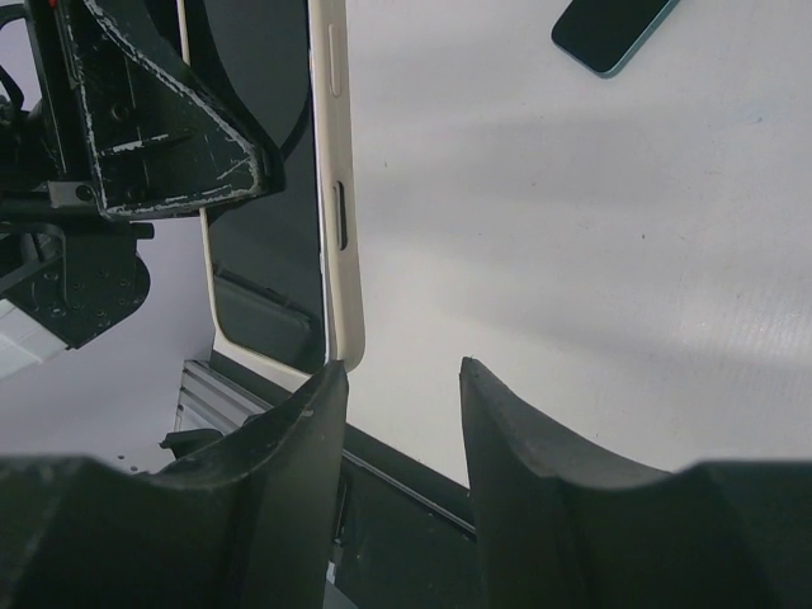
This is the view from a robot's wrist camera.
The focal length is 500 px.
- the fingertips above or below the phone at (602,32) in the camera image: below
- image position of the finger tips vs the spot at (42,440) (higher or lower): higher
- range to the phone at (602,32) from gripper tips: 33.4 centimetres
